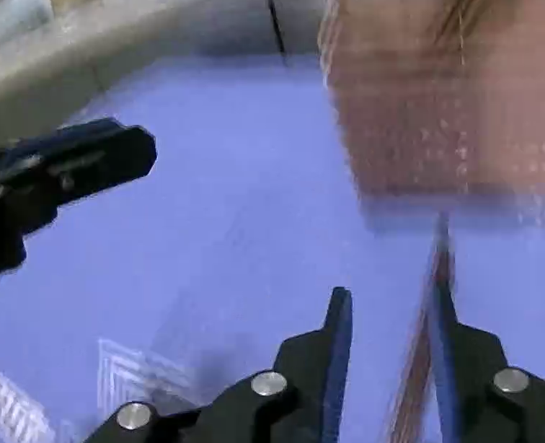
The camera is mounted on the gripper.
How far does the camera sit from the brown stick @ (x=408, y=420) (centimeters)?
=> 19 cm
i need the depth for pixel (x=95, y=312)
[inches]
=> 13 in
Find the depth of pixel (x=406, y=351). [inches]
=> 9 in
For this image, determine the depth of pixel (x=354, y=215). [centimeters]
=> 31 cm
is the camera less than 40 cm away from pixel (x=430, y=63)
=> Yes
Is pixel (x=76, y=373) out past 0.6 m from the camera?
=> No
